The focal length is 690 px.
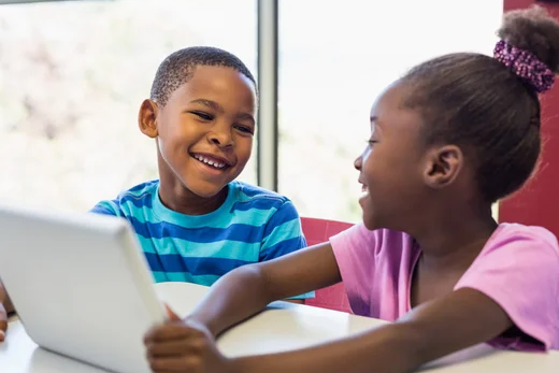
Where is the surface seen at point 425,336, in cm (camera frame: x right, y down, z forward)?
(16, 17, 76)

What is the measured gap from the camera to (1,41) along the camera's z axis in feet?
11.0

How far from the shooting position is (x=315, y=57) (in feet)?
8.78

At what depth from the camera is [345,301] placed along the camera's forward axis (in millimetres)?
1355

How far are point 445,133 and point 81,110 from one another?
2578mm

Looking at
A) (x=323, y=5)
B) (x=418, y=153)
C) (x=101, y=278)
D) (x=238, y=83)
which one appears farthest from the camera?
(x=323, y=5)

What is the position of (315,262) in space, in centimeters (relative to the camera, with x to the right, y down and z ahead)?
(6, 12, 109)

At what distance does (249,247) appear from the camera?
1.36 metres

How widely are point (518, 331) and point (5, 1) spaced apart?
2987 mm

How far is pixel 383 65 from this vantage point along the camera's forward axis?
8.30 ft

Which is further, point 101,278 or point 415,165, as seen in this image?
point 415,165

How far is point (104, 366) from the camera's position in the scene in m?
0.76

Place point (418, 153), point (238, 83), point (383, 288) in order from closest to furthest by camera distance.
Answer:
point (418, 153) < point (383, 288) < point (238, 83)

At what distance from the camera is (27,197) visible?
3439 millimetres

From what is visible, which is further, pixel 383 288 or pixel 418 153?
pixel 383 288

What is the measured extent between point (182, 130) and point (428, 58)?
525mm

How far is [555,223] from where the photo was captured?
193cm

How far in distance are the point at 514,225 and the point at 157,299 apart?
56 centimetres

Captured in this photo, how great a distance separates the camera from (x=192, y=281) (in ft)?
4.49

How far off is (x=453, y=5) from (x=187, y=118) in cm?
138

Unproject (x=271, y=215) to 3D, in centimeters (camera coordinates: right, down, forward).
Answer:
(-2, 6, 139)

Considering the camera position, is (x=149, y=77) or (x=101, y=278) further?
(x=149, y=77)

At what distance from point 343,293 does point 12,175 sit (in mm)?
2587
